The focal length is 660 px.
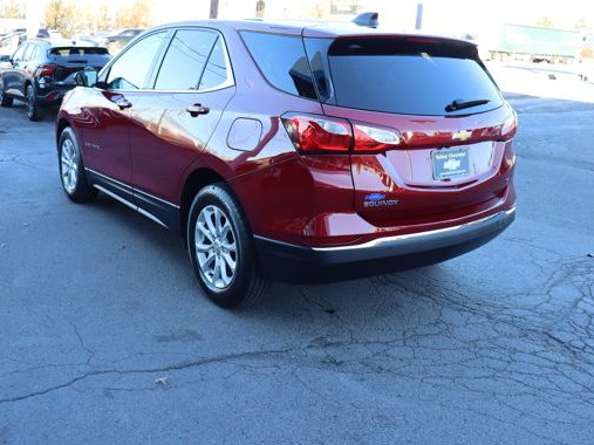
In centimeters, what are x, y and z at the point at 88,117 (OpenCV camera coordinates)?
(-192, -96, 598)

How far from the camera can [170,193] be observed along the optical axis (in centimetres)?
465

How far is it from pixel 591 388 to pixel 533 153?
792cm

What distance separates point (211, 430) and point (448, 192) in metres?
1.87

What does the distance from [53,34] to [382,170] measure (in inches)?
1685

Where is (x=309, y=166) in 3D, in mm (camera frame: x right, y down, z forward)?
(68, -295, 3476)

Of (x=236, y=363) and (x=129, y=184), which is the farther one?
(x=129, y=184)

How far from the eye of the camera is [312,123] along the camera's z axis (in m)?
3.47

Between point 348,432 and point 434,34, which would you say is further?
point 434,34

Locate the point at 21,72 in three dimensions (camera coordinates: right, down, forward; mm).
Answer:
(-5907, -3229, 13881)

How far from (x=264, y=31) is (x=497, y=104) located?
5.17 ft

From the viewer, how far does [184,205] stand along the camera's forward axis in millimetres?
4564

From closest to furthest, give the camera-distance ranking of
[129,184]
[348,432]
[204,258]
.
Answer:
[348,432] < [204,258] < [129,184]

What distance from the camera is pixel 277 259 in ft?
12.2

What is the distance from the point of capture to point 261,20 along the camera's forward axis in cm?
426

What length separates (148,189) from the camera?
4.99m

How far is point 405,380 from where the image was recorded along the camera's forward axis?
345 cm

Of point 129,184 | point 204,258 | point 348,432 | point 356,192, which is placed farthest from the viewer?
point 129,184

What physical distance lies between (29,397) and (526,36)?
63318mm

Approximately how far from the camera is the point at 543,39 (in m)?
61.2

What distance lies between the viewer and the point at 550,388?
11.2 feet

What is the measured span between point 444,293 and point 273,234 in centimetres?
155

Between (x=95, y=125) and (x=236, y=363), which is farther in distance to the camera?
(x=95, y=125)
